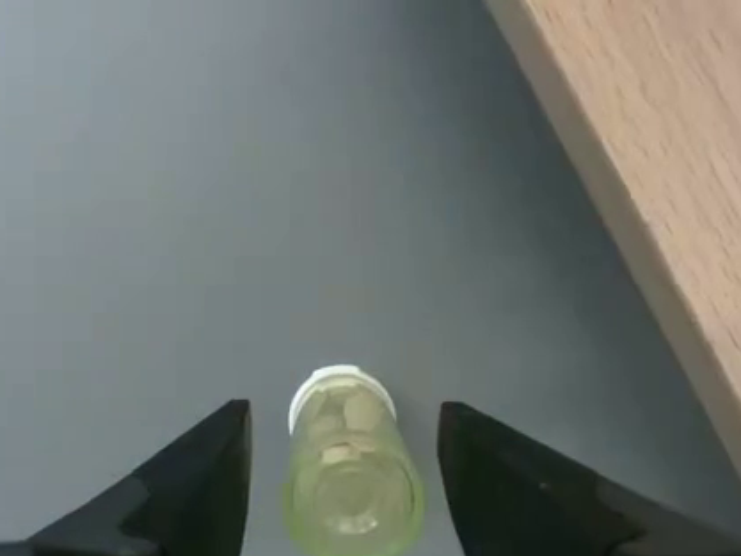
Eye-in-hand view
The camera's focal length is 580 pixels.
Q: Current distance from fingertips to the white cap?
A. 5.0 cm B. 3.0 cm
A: B. 3.0 cm
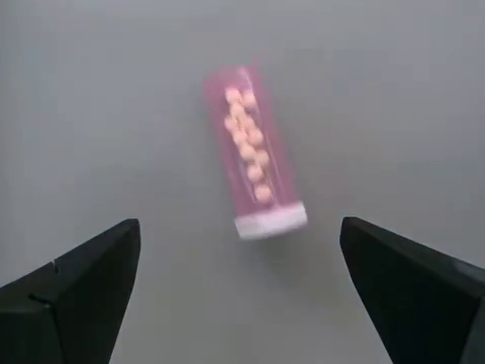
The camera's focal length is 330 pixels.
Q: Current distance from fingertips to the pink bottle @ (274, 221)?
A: 1.3 cm
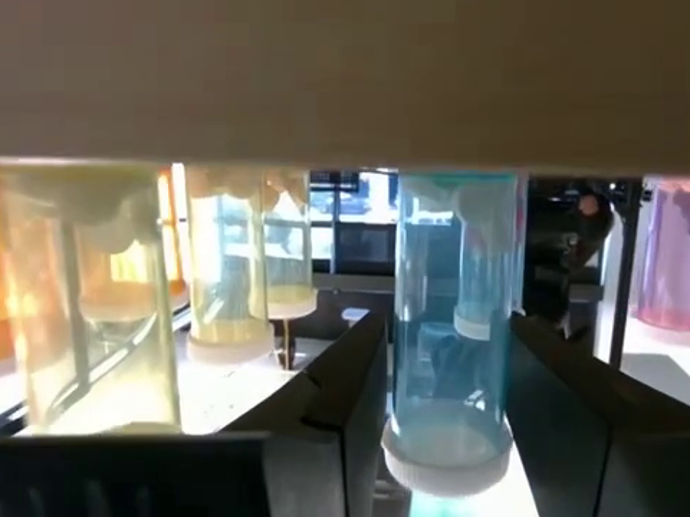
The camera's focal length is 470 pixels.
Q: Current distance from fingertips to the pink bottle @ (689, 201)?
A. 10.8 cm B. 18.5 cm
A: A. 10.8 cm
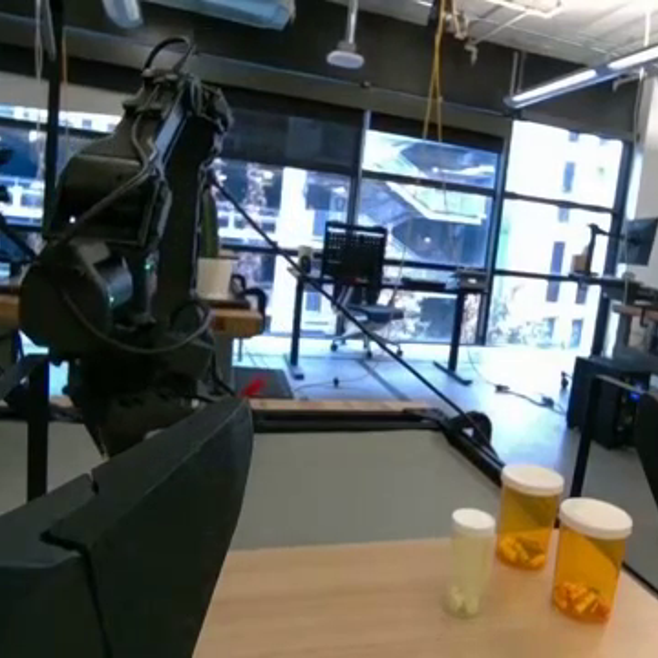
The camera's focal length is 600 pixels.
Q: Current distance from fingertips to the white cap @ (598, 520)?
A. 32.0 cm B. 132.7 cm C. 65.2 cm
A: A. 32.0 cm
